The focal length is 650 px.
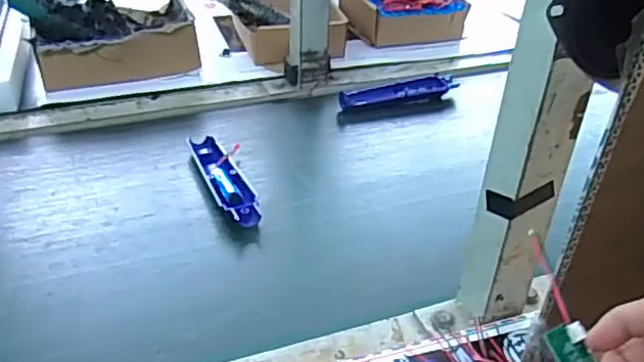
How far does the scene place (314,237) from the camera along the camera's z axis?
0.663 meters

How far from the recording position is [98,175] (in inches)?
27.94

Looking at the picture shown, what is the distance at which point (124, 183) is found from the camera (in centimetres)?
69.8

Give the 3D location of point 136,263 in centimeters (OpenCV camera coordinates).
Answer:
(-17.0, 7.5, 59.1)

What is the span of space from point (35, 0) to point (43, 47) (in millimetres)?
90

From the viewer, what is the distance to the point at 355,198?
71.6cm

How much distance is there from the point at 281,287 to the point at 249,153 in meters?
0.216

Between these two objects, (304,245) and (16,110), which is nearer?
(304,245)

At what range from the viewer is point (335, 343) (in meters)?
0.519

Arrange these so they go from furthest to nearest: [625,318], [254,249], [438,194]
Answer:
[438,194], [254,249], [625,318]

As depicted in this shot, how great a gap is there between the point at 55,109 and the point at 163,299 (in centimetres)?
36.4

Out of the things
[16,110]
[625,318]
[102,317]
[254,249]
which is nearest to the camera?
[625,318]

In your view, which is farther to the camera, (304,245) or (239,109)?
(239,109)

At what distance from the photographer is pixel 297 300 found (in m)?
0.594

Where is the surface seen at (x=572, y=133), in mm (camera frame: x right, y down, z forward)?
(171, -32, 441)

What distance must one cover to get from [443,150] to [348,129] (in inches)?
4.91

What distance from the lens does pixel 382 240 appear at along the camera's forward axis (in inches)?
25.67

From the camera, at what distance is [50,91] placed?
0.837 meters

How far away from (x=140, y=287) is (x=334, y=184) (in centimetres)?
25.7

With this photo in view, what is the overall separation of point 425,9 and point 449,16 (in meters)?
0.043

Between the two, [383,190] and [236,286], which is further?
[383,190]

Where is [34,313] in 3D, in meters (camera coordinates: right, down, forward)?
(-0.242, 0.112, 0.545)

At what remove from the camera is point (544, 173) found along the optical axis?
45.2 centimetres
